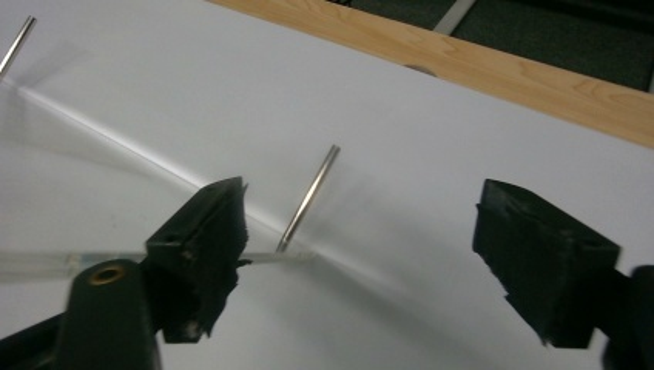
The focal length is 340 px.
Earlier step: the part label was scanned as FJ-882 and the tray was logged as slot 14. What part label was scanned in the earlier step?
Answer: The part label scanned was FJ-882.
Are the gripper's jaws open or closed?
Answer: The gripper's jaws are open, with a wide gap between them.
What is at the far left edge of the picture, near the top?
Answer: Part of a thin metal rod
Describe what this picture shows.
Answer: Two dark gripper jaws are held over a white surface with thin metal rods and a clear tube-like item on it, and a wood-coloured strip runs along the top right.
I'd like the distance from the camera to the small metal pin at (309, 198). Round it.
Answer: 23 cm
